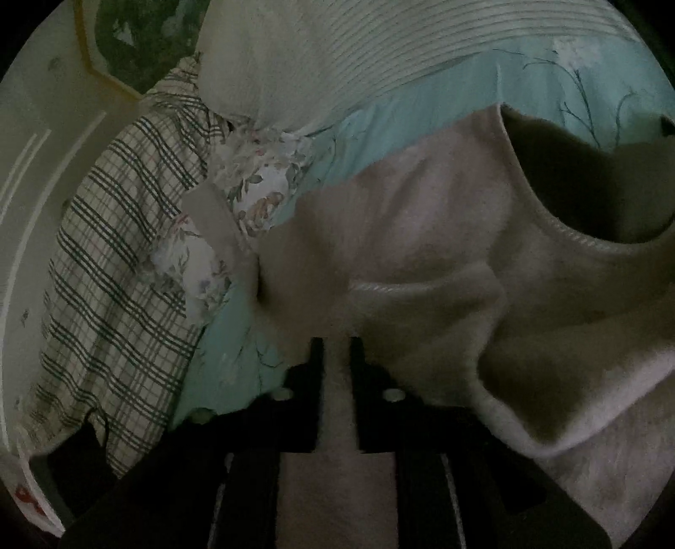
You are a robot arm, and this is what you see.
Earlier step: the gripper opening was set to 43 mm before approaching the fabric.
camera distance: point (487, 84) less than point (177, 221)?
Answer: Yes.
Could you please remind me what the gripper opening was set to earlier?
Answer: 43 mm
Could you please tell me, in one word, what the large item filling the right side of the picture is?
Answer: Garment
i need the depth for the neckline at (545, 214)
Spell it out.
Answer: Ten centimetres.
does the sweater at (422, 237) exceed 20 centimetres in distance from the camera
Answer: No.
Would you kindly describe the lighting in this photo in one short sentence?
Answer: The scene is dimly lit, with dark corners.
For this image, determine the depth of the plaid cloth at (118, 262). Spell it out.
Answer: Thirty-nine centimetres.
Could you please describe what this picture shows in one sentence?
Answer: A black two-fingered gripper is held over a greyish-brown garment spread on a teal floral sheet, with a plaid cloth and a floral cloth to the left.
